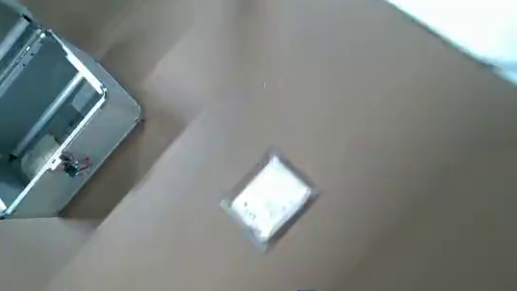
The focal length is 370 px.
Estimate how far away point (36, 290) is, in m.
0.647
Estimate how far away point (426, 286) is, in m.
0.472
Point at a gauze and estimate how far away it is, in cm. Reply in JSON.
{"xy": [269, 197], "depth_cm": 54.1}
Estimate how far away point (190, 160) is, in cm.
58.5
